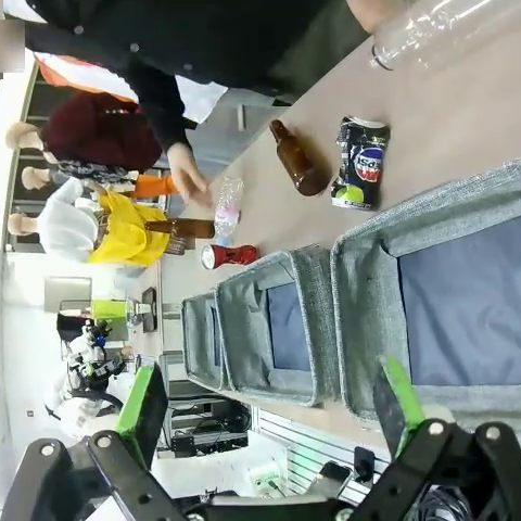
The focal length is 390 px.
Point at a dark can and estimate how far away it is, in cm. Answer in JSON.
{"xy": [363, 140], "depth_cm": 49.7}
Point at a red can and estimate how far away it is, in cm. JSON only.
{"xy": [216, 255], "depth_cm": 77.4}
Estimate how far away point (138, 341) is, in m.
2.803
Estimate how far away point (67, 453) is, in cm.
9.2
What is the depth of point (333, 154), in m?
0.611
